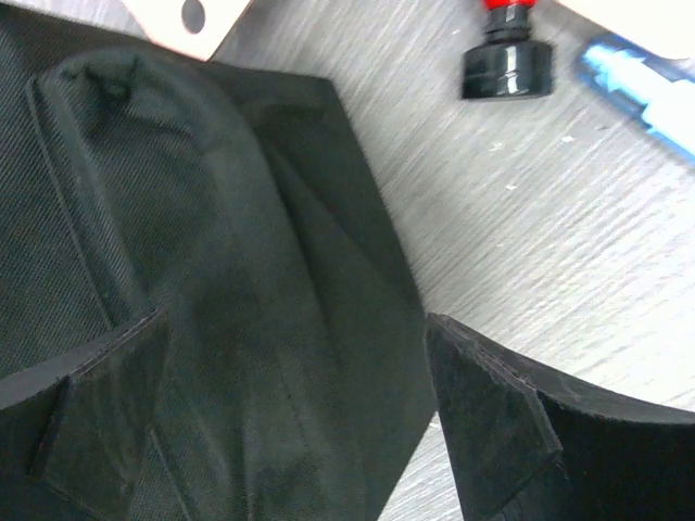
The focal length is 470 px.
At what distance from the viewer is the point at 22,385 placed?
0.263 ft

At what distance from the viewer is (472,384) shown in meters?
0.111

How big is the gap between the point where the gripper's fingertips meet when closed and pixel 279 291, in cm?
3.2

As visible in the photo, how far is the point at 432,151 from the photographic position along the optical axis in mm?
270

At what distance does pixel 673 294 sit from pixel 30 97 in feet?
0.932

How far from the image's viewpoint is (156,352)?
131 millimetres

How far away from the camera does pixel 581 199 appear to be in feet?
0.804

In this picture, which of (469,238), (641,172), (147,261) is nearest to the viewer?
(147,261)

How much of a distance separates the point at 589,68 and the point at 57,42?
8.62 inches

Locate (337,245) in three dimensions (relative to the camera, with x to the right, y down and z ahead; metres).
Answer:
(-0.005, -0.007, 0.215)

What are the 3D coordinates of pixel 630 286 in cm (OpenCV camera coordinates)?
(14.1, 1.3, 24.7)

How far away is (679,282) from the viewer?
9.37 inches

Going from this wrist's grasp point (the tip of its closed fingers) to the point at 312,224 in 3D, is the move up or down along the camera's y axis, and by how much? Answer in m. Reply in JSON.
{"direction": "up", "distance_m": 0.035}

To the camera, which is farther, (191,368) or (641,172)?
(641,172)

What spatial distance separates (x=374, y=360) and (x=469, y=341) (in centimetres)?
11.3

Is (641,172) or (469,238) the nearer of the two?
(641,172)

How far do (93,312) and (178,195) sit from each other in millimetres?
48

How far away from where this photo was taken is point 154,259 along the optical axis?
15.7cm

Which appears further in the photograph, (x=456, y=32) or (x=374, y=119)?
(x=374, y=119)

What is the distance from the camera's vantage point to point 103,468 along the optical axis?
9.6 cm

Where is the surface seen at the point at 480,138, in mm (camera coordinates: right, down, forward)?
(70, -65, 257)

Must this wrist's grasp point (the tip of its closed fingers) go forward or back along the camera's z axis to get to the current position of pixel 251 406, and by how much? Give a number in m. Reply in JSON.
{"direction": "forward", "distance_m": 0.022}

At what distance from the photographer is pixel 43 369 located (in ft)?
0.295

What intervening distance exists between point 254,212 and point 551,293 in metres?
0.175

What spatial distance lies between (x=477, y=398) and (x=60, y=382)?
0.287 ft

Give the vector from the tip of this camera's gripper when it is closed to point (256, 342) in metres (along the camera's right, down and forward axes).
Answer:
(-0.017, 0.012, 0.023)

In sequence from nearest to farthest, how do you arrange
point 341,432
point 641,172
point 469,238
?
point 341,432, point 641,172, point 469,238
